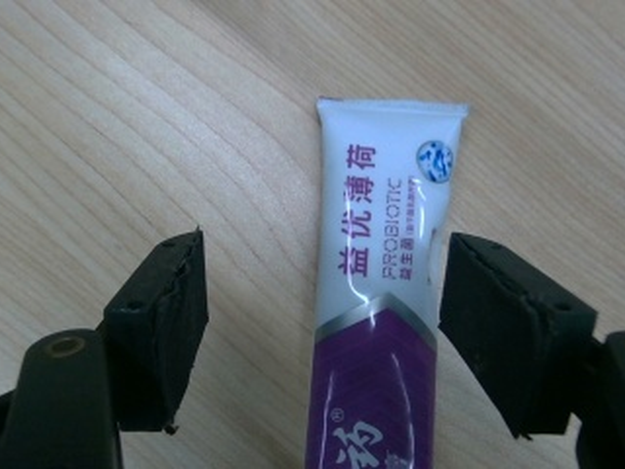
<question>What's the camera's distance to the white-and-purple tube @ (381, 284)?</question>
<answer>11.6 centimeters.</answer>
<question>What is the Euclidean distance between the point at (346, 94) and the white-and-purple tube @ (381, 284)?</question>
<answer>6.6 centimeters.</answer>
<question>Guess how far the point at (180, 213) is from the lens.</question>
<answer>13.4 centimeters.</answer>
